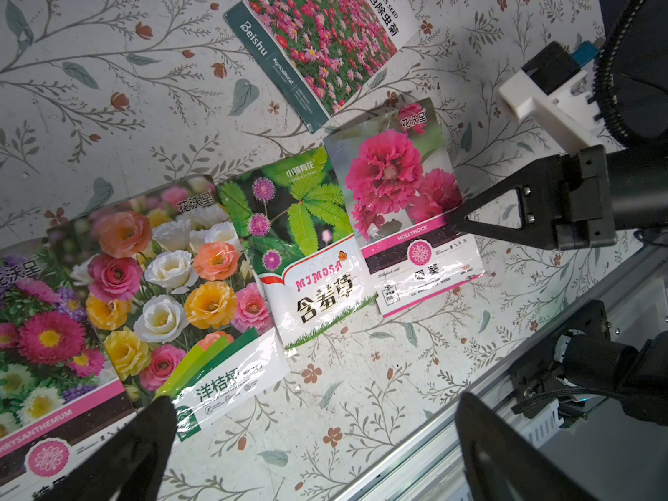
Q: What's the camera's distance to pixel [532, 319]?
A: Approximately 39.4 cm
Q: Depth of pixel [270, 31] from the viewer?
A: Approximately 23.6 cm
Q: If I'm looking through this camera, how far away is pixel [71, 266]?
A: Approximately 17.8 cm
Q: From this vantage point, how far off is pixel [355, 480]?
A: Approximately 28.2 cm
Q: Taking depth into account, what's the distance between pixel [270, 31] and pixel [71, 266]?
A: Approximately 23.2 cm
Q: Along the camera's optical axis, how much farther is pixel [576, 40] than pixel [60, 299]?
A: Approximately 24.8 cm
